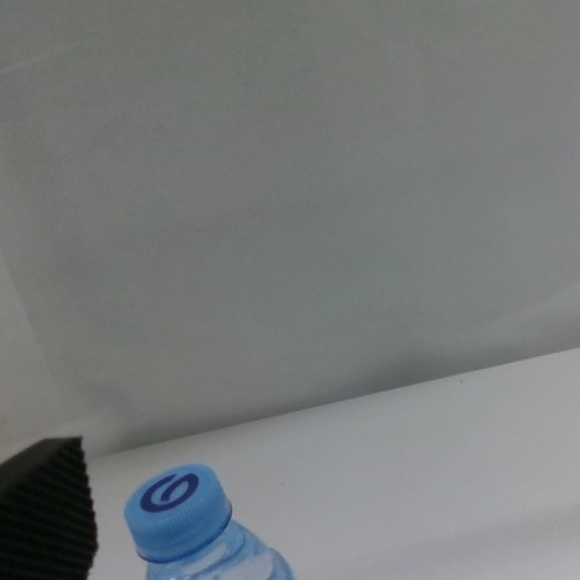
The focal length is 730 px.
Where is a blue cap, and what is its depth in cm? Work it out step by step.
Location: (178, 508)
Edge pixels: (133, 535), (223, 489)
Size in the image = sqrt((223 - 133)**2 + (535 - 489)**2) = 101 px
True size ~ 3.0 cm
Depth = focal length * true size / size in the image = 730 * 3.0 / 101 = 21.7 cm
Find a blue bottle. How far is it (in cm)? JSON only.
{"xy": [195, 546], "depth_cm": 22.4}
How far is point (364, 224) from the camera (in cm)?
55.4
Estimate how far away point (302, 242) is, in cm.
55.7
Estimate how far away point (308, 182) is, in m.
0.540
